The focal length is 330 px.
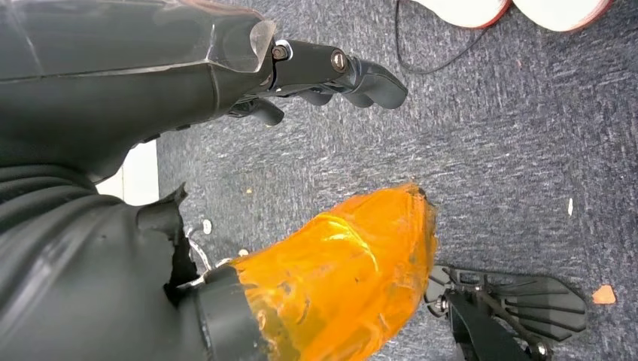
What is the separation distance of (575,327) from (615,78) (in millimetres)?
353

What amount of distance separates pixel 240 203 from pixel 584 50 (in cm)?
84.5

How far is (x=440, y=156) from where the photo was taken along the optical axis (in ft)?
1.958

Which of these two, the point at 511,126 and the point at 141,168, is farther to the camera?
the point at 141,168

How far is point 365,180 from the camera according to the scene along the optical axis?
0.698 metres

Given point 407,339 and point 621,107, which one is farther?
point 407,339

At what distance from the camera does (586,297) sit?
0.462 m

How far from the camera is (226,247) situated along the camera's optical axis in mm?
1025

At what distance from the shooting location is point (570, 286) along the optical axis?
47.4 cm

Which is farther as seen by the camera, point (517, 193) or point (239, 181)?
point (239, 181)

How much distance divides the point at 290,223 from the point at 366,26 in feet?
1.627

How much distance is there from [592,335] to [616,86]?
0.351 meters

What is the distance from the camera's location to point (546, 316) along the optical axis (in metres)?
0.477

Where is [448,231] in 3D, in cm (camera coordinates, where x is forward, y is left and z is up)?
(58.8, -23.3, -8.7)

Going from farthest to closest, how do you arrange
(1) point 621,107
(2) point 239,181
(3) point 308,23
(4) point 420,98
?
(2) point 239,181, (3) point 308,23, (4) point 420,98, (1) point 621,107

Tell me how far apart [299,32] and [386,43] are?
9.93 inches

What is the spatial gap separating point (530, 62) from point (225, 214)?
0.866 m

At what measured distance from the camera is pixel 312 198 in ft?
2.605

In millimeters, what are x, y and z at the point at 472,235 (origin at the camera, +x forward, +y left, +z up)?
(561, -266, -91)

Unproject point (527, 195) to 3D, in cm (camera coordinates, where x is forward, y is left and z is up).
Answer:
(51.0, -32.8, -1.9)

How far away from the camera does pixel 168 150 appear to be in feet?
4.130

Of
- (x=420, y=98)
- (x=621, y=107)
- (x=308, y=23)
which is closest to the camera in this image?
(x=621, y=107)

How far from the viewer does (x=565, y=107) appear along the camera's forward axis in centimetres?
47.9
